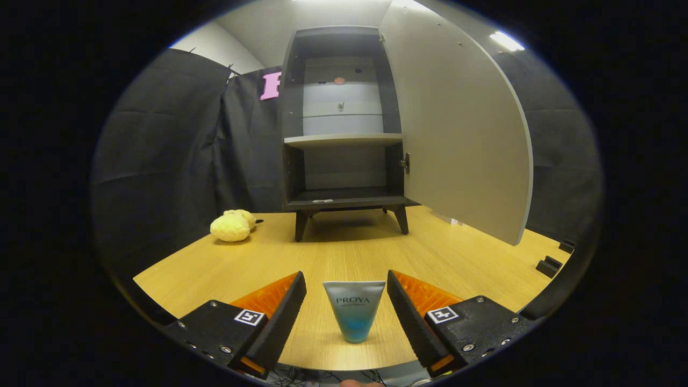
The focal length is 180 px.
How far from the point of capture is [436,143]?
285mm

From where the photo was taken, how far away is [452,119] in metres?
0.220

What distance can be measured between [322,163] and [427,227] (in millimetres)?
478

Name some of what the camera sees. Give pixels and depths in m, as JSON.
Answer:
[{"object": "cabinet", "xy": [344, 118], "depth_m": 0.659}]

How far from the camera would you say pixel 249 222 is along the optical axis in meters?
0.540

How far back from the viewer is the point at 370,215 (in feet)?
2.362

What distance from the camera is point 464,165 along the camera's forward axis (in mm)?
219

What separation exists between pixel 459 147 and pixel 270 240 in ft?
1.787

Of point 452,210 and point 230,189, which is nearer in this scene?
point 452,210

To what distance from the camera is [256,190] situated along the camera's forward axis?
33.15 inches

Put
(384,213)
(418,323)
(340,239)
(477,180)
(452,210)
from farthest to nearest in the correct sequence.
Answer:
(384,213), (340,239), (452,210), (477,180), (418,323)

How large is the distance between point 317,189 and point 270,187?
33.6cm

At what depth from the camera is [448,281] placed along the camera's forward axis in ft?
0.829

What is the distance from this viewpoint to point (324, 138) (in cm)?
41.8

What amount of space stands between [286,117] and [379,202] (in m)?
0.381

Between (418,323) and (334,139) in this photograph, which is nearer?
(418,323)

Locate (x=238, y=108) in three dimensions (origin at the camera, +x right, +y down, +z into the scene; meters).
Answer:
(-0.712, -0.674, 0.811)

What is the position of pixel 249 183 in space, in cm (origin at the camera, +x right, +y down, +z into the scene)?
(-53.7, -10.8, 83.2)
